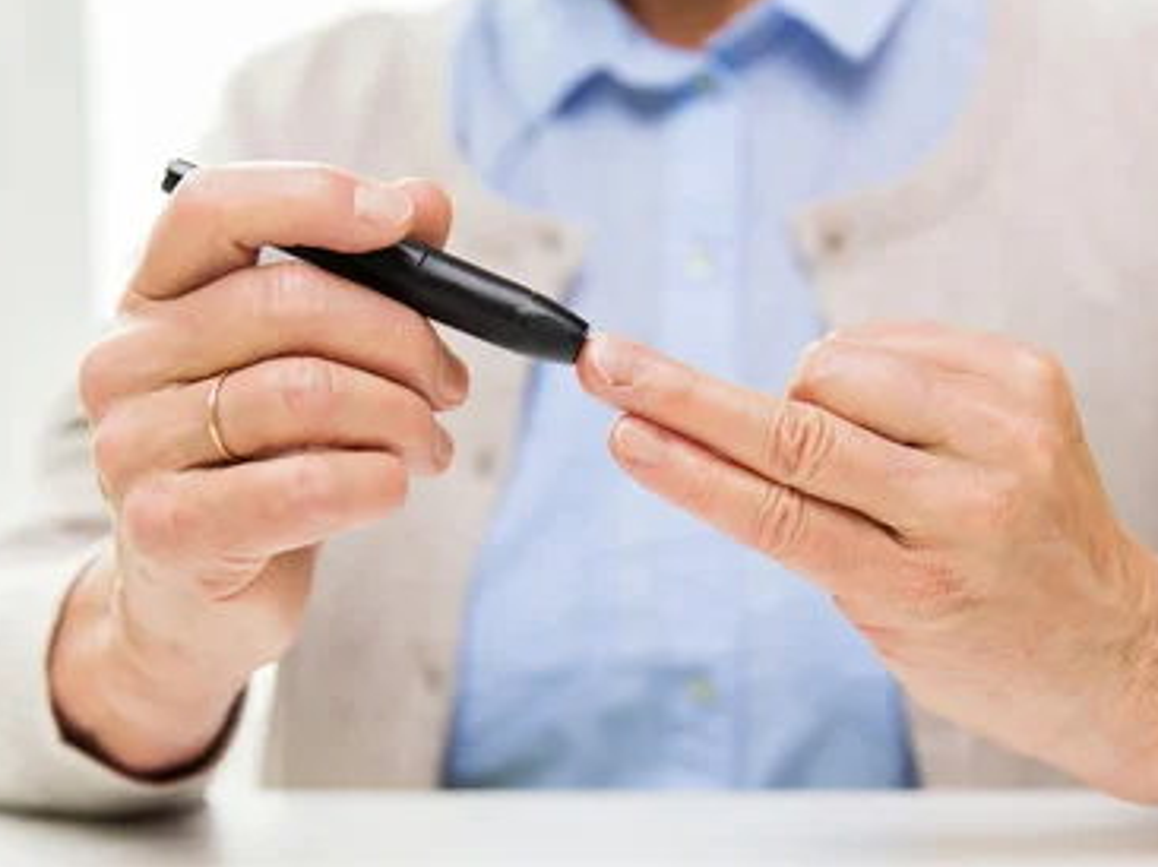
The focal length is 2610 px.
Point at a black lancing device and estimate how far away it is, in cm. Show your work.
Pixel: (447, 292)
Endpoints: (166, 181), (583, 346)
Size in pixels = sqrt((583 - 166)^2 + (346 - 181)^2) = 448 px
Real size ≈ 10.5 cm
Distance from the camera = focal length * real size / size in pixels = 2610 * 10.5 / 448 = 61.2 cm
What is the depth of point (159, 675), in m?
0.710
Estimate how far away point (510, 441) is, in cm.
90.9
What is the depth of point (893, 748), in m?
0.885
